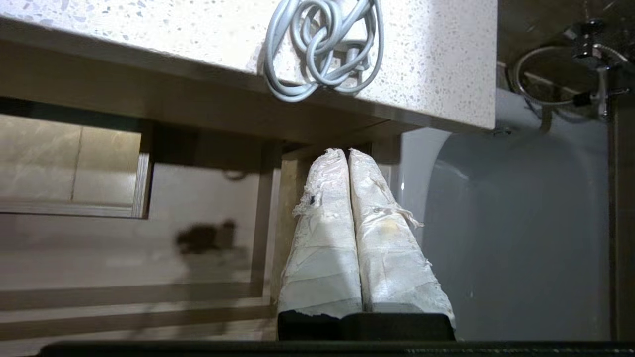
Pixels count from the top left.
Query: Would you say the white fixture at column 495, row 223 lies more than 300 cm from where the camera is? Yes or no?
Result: No.
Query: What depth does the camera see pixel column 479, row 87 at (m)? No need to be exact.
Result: Roughly 0.35 m.
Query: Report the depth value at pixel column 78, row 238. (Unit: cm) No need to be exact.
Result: Roughly 65 cm.
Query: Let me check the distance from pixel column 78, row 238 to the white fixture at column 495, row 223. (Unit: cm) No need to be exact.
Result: Roughly 118 cm.
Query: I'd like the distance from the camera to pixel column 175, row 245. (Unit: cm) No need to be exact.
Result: Roughly 73 cm.
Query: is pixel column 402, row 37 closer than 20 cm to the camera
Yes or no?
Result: No.
